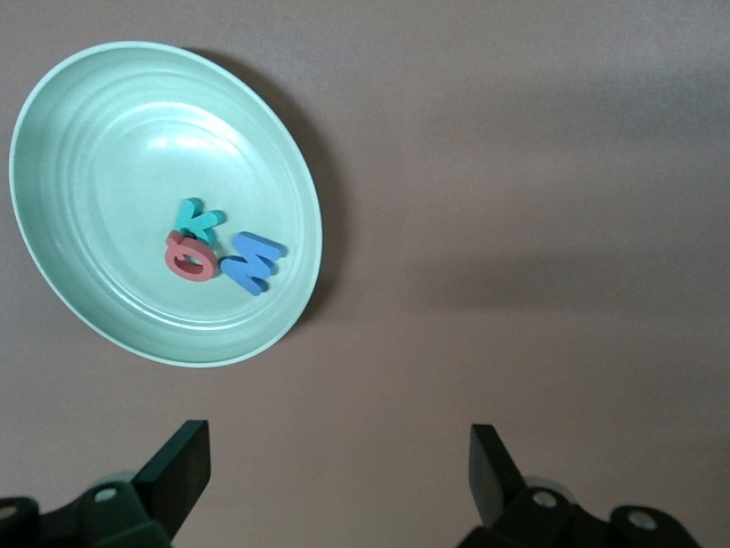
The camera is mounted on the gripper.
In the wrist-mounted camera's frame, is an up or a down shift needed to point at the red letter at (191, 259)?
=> Up.
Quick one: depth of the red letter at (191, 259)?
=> 290 mm.
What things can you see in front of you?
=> I can see a round plate holding three small colored letters, with my two black gripper fingers at the bottom of the view.
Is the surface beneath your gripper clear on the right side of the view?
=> Yes, it's clear there.
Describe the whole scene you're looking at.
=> A pale green round dish sits on a plain brownish-grey surface at the upper left, with teal, red and blue letters grouped together inside it. The rest of the surface is empty apart from some soft shadows. My dark gripper fingers are spread apart along the bottom edge, not holding anything.
